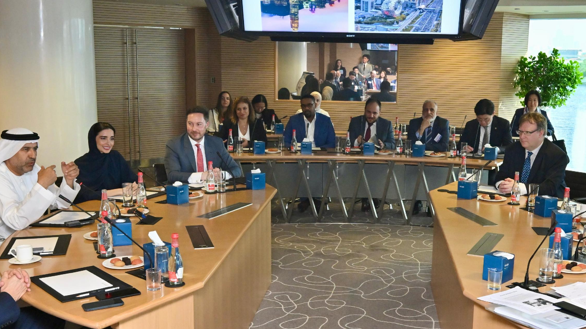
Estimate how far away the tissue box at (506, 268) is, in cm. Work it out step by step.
Edges: (483, 266), (514, 266)
Real size ≈ 16.2 cm
Size in the image = 514 - 483 = 31 px
Focal length ≈ 700 px
Distance from the camera = focal length · real size / size in the image = 700 · 16.2 / 31 = 365.8 cm
